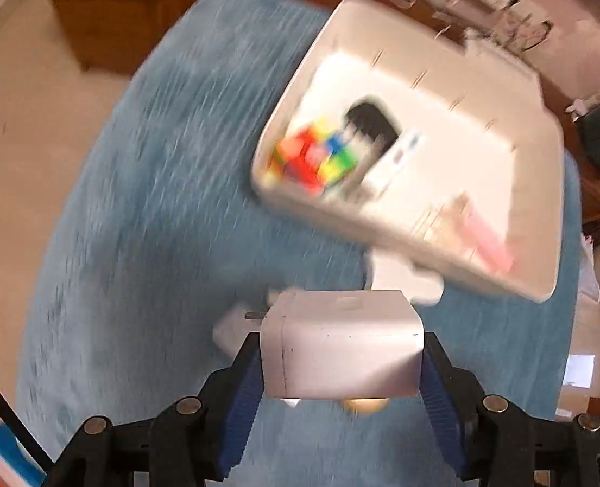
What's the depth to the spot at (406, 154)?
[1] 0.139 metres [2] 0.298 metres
[2]

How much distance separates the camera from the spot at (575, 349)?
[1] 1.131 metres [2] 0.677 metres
[1]

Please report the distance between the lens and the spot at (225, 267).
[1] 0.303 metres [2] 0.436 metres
[1]

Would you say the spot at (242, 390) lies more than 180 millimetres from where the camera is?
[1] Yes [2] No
[2]

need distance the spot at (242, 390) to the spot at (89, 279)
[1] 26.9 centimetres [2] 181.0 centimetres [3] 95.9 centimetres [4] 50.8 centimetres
[1]

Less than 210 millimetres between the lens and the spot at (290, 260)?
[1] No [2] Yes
[1]

